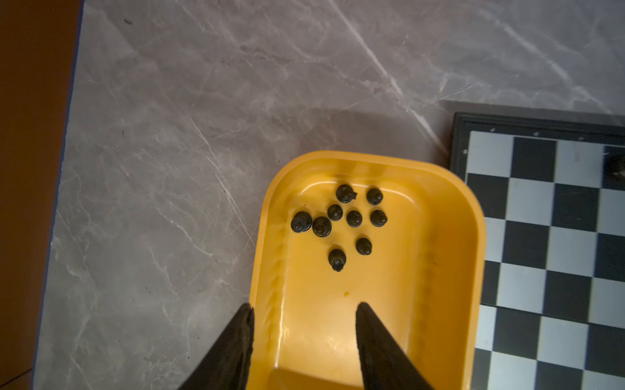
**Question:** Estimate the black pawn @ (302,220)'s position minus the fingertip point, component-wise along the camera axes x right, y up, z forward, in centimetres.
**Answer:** [-0.2, 2.6, 10.7]

